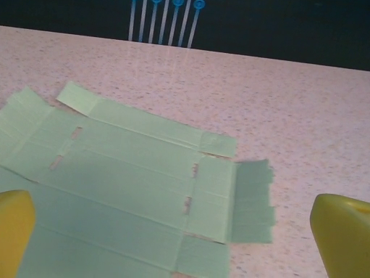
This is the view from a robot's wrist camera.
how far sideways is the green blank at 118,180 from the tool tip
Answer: Left 5.6 centimeters
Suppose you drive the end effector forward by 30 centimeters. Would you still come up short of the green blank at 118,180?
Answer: No
